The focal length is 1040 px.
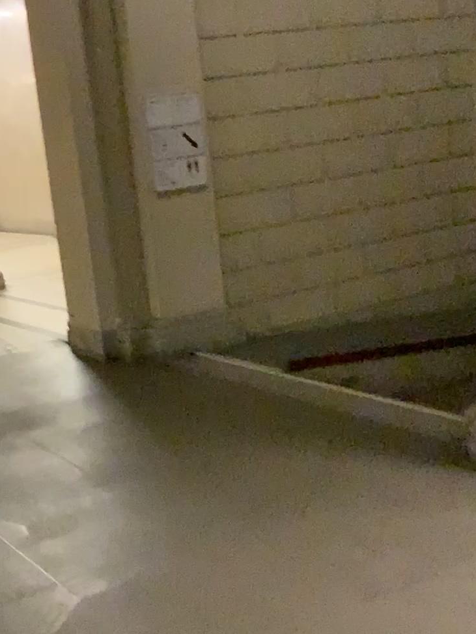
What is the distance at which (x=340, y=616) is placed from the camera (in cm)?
335

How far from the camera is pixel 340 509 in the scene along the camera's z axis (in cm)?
426

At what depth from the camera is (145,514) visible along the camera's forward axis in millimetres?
4379

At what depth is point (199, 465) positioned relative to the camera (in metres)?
4.90

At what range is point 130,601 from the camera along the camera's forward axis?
141 inches
